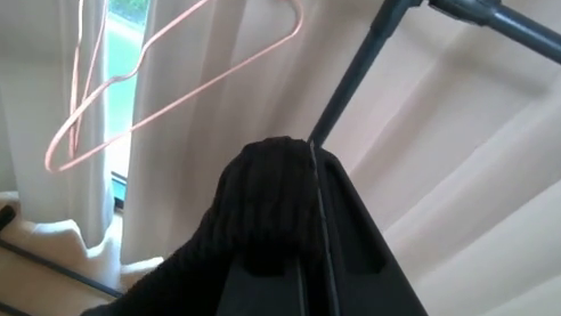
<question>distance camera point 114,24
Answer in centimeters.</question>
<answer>66.0</answer>
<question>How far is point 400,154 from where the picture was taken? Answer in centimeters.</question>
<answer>70.8</answer>
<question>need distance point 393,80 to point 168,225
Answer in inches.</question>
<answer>30.6</answer>
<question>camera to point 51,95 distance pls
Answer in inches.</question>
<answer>30.2</answer>
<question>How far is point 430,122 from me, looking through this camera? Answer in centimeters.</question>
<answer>64.2</answer>
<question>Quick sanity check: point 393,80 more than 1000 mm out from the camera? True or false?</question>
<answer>False.</answer>
